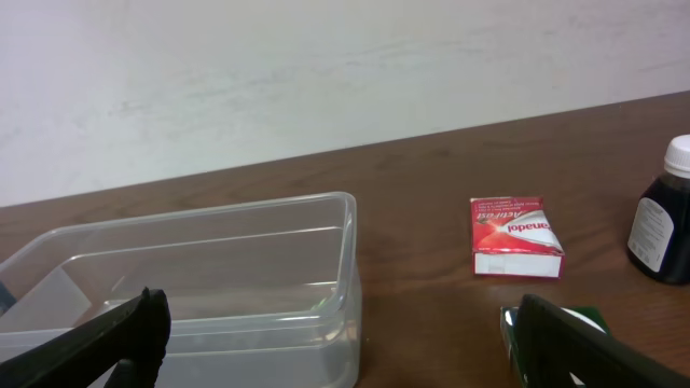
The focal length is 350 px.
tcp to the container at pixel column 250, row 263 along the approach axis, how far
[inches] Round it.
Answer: 8
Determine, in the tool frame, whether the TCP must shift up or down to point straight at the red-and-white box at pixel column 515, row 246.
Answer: down
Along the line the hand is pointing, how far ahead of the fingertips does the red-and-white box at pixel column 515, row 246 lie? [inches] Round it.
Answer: 7
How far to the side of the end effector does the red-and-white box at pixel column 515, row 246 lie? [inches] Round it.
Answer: 6 right
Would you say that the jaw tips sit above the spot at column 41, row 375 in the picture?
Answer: yep
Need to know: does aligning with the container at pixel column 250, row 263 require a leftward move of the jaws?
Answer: yep
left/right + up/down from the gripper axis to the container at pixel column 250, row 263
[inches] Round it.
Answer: 3 left, 5 down
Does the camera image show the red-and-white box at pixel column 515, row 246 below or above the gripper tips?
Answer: above
